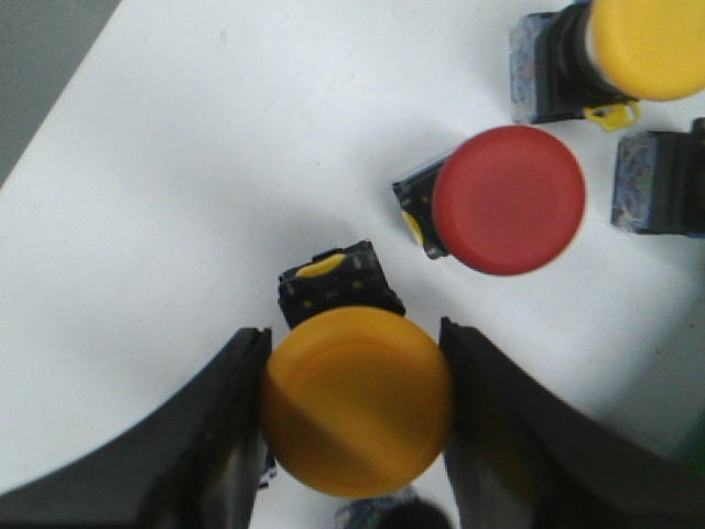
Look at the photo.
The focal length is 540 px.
The glossy round yellow push-button at (355, 413) less wide than 7 cm? Answer: yes
What's the spatial distance between the glossy round yellow push-button at (355, 413) and the table at (221, 165) (cm)? Answer in a sentence. Answer: The distance separating the glossy round yellow push-button at (355, 413) and the table at (221, 165) is roughly 12.4 cm.
How wide is the matte red mushroom button at (507, 198) from the gripper's point of view (cm)? Answer in a sentence. Answer: Edge to edge, the matte red mushroom button at (507, 198) spans 3.7 cm.
Estimate the camera's range to the glossy round yellow push-button at (355, 413). Measure in cm. Answer in a sentence. Answer: In camera coordinates, the glossy round yellow push-button at (355, 413) has a depth of 10.6 cm.
What's nearer the camera in this picture, the table at (221, 165) or the matte red mushroom button at (507, 198)? Answer in a sentence. Answer: In the depth comparison of the table at (221, 165) and the matte red mushroom button at (507, 198), the closer one is the matte red mushroom button.
